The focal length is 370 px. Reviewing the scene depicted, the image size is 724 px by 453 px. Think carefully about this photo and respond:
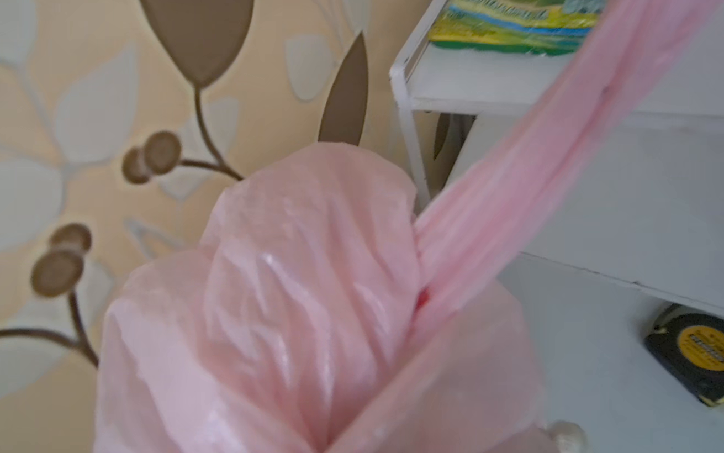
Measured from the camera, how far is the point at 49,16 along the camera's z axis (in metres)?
0.154

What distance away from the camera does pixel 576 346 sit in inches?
19.39

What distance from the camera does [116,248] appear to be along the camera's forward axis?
0.704ft

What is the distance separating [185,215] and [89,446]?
16.4 cm

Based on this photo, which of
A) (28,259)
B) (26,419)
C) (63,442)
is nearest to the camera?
(28,259)

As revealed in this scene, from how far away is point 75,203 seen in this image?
0.610 feet

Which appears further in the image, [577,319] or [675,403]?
[577,319]

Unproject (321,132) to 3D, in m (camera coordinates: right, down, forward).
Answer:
(-0.043, -0.088, 0.365)

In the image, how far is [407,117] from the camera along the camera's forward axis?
30.6 cm

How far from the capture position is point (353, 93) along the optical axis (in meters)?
0.395

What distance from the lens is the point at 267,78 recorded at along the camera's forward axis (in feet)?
0.938

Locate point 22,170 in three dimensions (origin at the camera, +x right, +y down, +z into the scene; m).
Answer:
(-0.173, -0.026, 0.160)

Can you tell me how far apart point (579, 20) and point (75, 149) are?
31.7 centimetres

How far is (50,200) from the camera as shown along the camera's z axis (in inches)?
6.88

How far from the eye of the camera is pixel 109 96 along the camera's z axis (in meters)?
0.187

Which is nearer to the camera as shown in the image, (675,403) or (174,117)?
(174,117)

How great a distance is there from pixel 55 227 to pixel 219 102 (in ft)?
0.429

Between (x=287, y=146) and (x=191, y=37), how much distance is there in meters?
0.124

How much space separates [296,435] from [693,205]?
42.4 centimetres

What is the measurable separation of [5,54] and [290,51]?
7.81 inches

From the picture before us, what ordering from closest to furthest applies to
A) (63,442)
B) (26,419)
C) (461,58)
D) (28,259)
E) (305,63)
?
(28,259) < (26,419) < (63,442) < (461,58) < (305,63)

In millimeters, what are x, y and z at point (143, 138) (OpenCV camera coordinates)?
(-138, -52, 211)

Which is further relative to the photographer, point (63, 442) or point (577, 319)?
point (577, 319)
